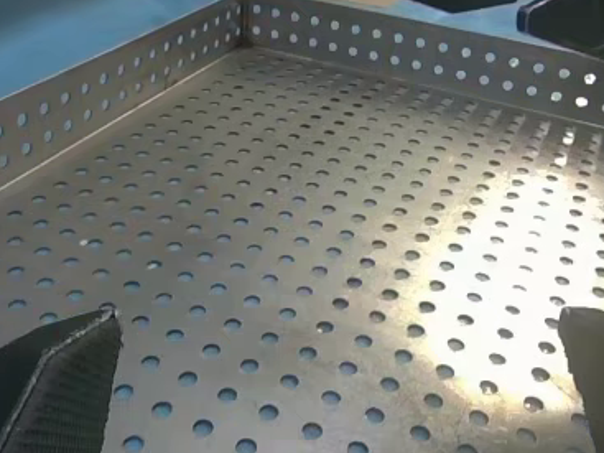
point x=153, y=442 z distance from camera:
18.9 cm
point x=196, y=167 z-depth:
32.8 cm
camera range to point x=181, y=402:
20.3 cm
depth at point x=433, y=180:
33.3 cm
